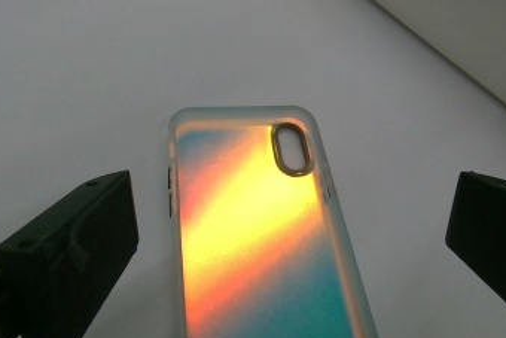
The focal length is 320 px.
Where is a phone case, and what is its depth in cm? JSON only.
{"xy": [276, 301], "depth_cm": 13.0}
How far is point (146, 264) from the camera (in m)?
0.128
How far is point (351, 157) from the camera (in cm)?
17.4
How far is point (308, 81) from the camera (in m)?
0.197
